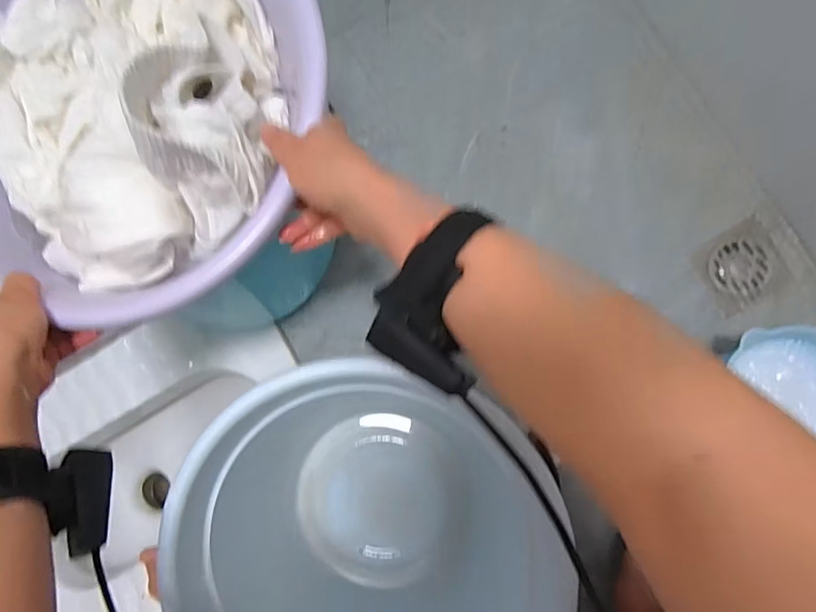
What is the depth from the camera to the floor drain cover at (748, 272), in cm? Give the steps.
Edge pixels: (724, 231), (762, 302)
Real size parallel to the image plane ≈ 10.3 cm
Apparent size = √((762 − 724)² + (302 − 231)²) = 81 px
Focal length ≈ 490 px
Depth = focal length × real size / apparent size = 490 × 10.3 / 81 = 62.3 cm
